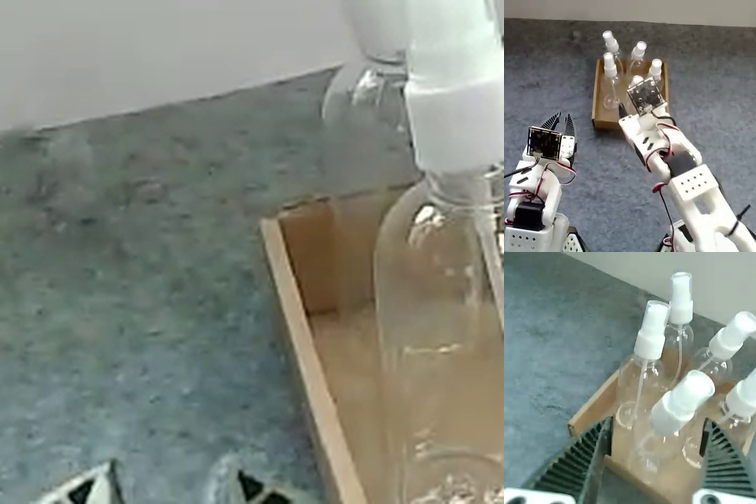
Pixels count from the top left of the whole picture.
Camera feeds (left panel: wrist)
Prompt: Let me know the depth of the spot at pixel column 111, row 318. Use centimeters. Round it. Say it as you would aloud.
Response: thirty-seven centimetres

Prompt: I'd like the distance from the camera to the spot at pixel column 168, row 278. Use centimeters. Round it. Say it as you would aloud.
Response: thirty-eight centimetres

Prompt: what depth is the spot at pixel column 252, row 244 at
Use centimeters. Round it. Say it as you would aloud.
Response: thirty-nine centimetres

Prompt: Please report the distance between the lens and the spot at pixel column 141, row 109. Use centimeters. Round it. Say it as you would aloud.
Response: forty-eight centimetres

